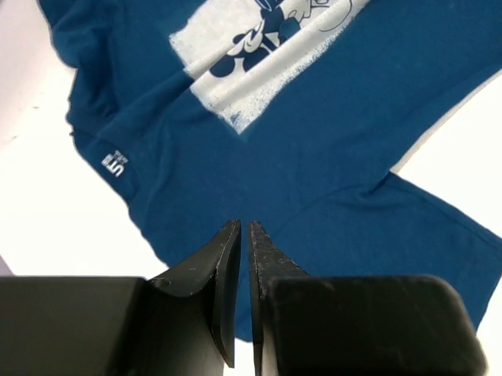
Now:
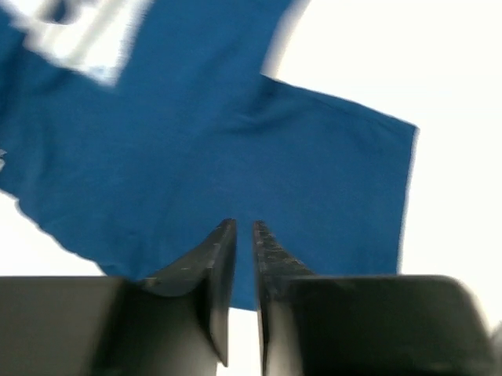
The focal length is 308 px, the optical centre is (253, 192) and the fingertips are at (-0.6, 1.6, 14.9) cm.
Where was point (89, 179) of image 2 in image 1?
[199, 205]
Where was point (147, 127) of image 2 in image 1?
[264, 177]
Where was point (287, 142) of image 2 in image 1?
[388, 227]
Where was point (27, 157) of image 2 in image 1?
[150, 171]
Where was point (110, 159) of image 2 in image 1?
[223, 193]
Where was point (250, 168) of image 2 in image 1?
[347, 238]
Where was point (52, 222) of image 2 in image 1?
[155, 233]
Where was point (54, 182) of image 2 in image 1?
[167, 198]
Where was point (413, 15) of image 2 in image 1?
out of view
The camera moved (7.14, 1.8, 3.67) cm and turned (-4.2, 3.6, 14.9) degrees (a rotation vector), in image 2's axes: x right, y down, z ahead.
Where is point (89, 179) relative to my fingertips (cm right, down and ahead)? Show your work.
Same point in image 1: (199, 205)
Lens distortion: small
Without the rotation = (199, 205) rotated by (4.2, -3.6, -14.9) degrees = (181, 199)
Parallax in x = 181 - 89 = 92 px
Pixels from centre = 181 - 253 = -72 px
Depth = (focal length · move right - pixels from centre · move ahead) / parallax = (308 · 7.14 - (-72) · 3.67) / 92 = (2199.12 - (-264.24)) / 92 = 2463.36 / 92 = 26.8 cm
Right of the camera = (x - centre x) · depth / focal length = (89 - 253) · 26.8 / 308 = -14.3 cm
Down from the camera = (y - centre y) · depth / focal length = (179 - 192) · 26.8 / 308 = -1.1 cm
Offset = (right, down, depth) - fingertips = (-14.3, -1.1, 26.8) - (-0.6, 1.6, 14.9) = (-13.7, -2.7, 11.9) cm
Would the fingertips close on that exact spot? no
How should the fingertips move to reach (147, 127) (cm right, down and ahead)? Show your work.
Same point in image 1: (264, 177)
Lens distortion: small
Without the rotation = (264, 177) rotated by (4.2, -3.6, -14.9) degrees = (238, 155)
Parallax in x = 238 - 147 = 91 px
Pixels from centre = 238 - 253 = -15 px
Depth = (focal length · move right - pixels from centre · move ahead) / parallax = (308 · 7.14 - (-15) · 3.67) / 91 = (2199.12 - (-55.05)) / 91 = 2254.17 / 91 = 24.8 cm
Right of the camera = (x - centre x) · depth / focal length = (147 - 253) · 24.8 / 308 = -8.5 cm
Down from the camera = (y - centre y) · depth / focal length = (127 - 192) · 24.8 / 308 = -5.2 cm
Offset = (right, down, depth) - fingertips = (-8.5, -5.2, 24.8) - (-0.6, 1.6, 14.9) = (-7.9, -6.8, 9.9) cm
Would the fingertips close on that exact spot? no
